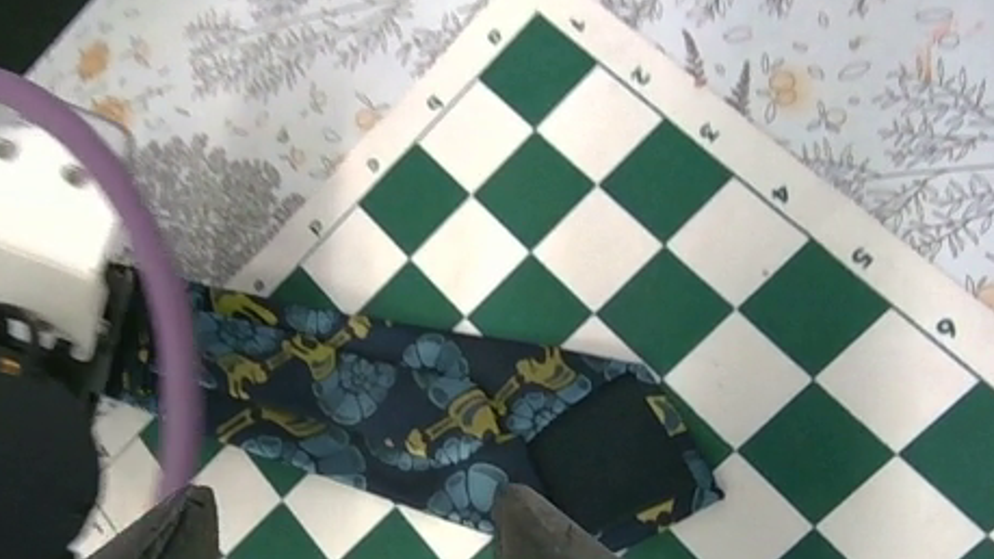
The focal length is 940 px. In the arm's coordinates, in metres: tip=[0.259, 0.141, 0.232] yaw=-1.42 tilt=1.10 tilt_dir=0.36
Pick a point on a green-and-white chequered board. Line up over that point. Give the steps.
Green-and-white chequered board: at (964, 523)
Going straight down, the gripper lands at: (589, 540)
Offset right in the image ≈ 0.124 m
Offset up in the image ≈ 0.003 m
Image right, in the arm's axes = (cos(yaw), sin(yaw)) = (cos(-1.42), sin(-1.42)) = (0.150, -0.989)
Image up, in the arm's axes = (-sin(yaw), cos(yaw)) = (0.989, 0.150)
Move = offset right * image right + offset up * image up = 0.124 * (0.150, -0.989) + 0.003 * (0.989, 0.150) = (0.022, -0.122) m
Target = tip + move = (0.259, 0.141) + (0.022, -0.122) = (0.281, 0.019) m
Distance to move = sqrt(0.022^2 + (-0.122)^2) = 0.124 m
Already lined up (within 0.02 m)? 0.124 >= 0.02, so no
